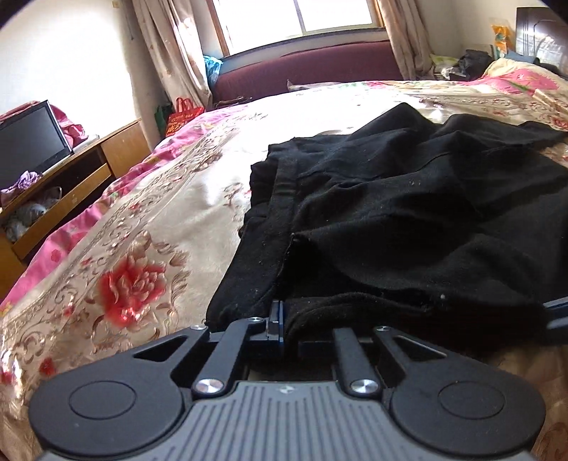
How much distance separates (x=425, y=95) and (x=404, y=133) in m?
0.596

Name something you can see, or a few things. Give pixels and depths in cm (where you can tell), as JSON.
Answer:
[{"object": "floral bedspread", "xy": [141, 255], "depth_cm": 26.8}, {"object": "wooden TV stand", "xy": [82, 170], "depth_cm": 91.7}, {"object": "maroon sofa", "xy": [312, 67], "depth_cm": 179.0}, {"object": "dark screen", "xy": [32, 141]}]

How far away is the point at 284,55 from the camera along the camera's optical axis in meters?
1.861

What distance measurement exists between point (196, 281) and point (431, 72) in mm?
2360

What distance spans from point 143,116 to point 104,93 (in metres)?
0.502

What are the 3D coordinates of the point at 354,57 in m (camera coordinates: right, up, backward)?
(0.565, 1.540, -1.701)

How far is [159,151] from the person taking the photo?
73.9 centimetres

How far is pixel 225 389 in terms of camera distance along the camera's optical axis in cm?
5.9

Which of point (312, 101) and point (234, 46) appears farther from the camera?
point (234, 46)

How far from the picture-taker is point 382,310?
11.7cm

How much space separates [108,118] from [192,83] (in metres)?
0.777

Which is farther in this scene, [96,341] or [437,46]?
[437,46]

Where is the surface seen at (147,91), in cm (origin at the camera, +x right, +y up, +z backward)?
(-126.8, 142.0, -188.0)

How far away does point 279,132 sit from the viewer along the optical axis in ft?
1.566

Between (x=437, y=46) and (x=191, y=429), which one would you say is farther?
(x=437, y=46)

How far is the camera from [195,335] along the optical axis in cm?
8.6

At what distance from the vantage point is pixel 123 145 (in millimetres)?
1097

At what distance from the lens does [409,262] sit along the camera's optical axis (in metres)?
0.160
